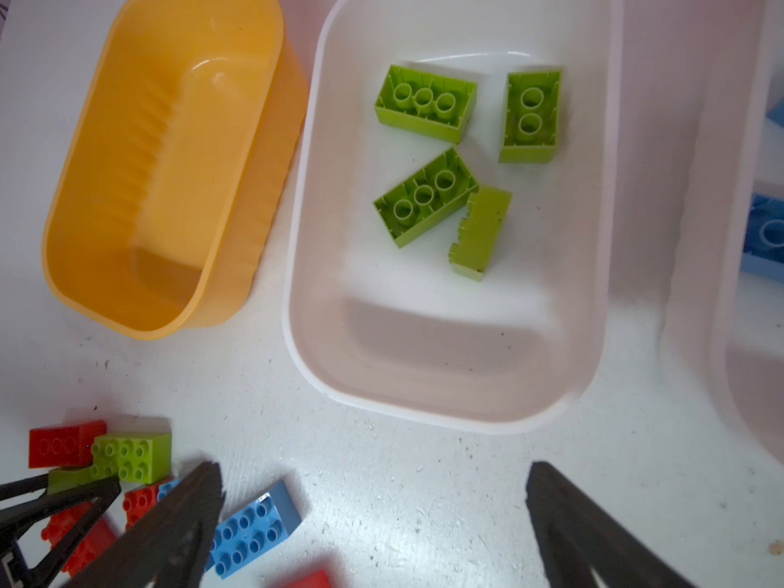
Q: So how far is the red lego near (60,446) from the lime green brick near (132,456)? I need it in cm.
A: 7.8 centimetres
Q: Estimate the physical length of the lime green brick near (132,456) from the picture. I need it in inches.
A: 2.6 inches
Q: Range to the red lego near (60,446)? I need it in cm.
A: 29.0 centimetres
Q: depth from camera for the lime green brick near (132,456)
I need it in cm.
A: 27.2 centimetres
